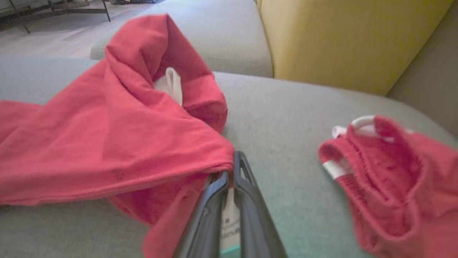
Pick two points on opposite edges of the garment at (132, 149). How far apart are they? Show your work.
True span ≈ 15.8 cm
Edge pixels: (48, 203), (222, 93)
Span in pixels = √((222 - 48)² + (203 - 93)²) = 206 px
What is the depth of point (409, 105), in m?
0.424
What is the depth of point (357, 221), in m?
0.147
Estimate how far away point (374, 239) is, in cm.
13.0
